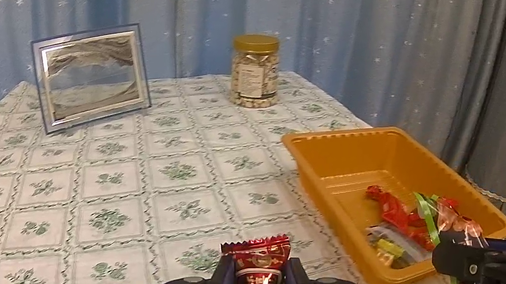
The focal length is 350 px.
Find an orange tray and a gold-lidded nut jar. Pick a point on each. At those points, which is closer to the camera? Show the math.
Orange tray: pixel (336, 164), depth ≈ 52.0 cm
Gold-lidded nut jar: pixel (253, 88), depth ≈ 69.6 cm
Comparison: 52.0 < 69.6
Closer to the camera: orange tray
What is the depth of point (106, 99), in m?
0.609
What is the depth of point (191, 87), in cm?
80.6
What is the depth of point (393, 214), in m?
0.417
